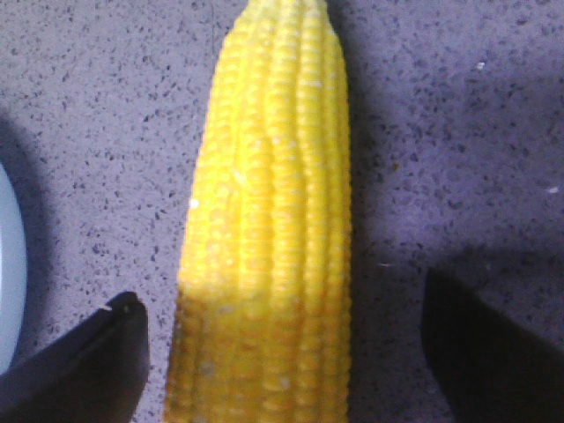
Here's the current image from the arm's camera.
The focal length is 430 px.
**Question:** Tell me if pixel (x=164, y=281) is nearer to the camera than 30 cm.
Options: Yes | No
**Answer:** Yes

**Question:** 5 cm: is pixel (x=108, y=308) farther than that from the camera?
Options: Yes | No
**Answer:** Yes

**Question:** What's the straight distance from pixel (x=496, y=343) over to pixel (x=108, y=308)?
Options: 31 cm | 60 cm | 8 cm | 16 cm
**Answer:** 8 cm

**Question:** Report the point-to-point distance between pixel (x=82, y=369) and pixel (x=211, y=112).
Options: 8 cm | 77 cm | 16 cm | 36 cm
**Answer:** 8 cm

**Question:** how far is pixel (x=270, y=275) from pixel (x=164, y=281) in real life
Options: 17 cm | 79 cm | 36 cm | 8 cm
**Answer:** 8 cm

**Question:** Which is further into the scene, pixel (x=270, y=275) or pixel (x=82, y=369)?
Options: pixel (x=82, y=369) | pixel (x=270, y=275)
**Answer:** pixel (x=270, y=275)

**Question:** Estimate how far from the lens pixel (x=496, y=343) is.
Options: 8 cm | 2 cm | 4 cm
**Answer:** 8 cm

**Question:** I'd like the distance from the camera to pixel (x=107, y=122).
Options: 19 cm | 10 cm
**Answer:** 19 cm

